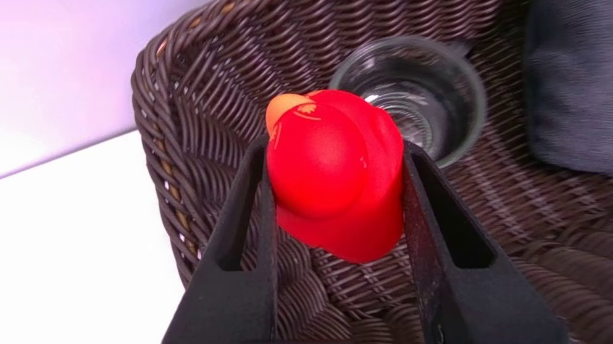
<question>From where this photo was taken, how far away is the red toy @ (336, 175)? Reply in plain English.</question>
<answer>Maybe 9.6 cm.</answer>
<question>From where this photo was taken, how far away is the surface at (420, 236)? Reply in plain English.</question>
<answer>Maybe 9.2 cm.</answer>
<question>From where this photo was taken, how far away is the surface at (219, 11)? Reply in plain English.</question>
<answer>Maybe 17.7 cm.</answer>
